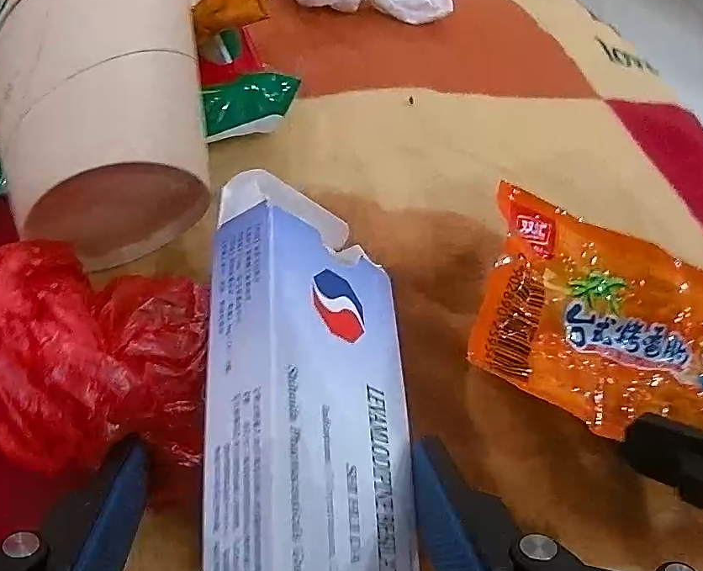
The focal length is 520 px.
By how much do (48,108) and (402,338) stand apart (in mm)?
115

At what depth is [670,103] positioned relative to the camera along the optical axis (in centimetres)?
26.7

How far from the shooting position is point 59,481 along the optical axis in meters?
0.11

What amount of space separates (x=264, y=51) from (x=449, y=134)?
0.09 meters

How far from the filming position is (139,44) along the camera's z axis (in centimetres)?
11.9

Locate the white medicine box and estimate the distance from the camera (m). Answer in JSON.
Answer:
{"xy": [303, 446], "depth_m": 0.092}

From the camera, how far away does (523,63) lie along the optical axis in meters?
0.25

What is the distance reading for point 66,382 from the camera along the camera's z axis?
8.6cm

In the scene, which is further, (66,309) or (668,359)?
(668,359)

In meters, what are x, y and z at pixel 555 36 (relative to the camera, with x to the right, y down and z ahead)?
(0.131, -0.154, 0.279)

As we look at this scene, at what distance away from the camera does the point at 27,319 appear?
0.09 meters

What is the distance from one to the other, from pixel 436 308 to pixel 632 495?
0.09m

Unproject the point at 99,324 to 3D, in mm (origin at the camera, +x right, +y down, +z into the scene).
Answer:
(-52, 8, 99)

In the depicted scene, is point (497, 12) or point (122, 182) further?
point (497, 12)

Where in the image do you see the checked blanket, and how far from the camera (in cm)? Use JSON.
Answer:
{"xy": [454, 143], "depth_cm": 19.8}

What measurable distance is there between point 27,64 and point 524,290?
15.5cm

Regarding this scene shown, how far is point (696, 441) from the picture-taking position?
109mm

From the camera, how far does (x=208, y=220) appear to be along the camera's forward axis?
0.524ft

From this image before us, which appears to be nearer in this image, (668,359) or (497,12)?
(668,359)
